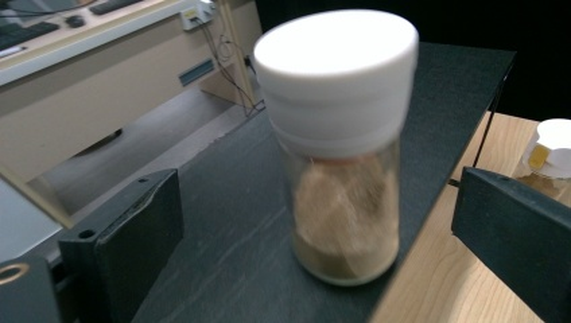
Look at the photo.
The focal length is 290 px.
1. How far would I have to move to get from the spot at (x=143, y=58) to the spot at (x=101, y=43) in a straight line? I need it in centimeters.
18.3 centimetres.
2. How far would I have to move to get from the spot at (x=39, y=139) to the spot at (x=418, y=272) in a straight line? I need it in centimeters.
146.4 centimetres.
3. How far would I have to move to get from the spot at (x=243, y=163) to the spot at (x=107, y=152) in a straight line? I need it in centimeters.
201.6 centimetres.
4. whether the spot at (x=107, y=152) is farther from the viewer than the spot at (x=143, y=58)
Yes.
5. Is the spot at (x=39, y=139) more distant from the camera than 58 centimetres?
Yes.
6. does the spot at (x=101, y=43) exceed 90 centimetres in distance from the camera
Yes.
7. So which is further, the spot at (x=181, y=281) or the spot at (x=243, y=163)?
The spot at (x=243, y=163).
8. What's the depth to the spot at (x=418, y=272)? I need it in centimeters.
37.0 centimetres.
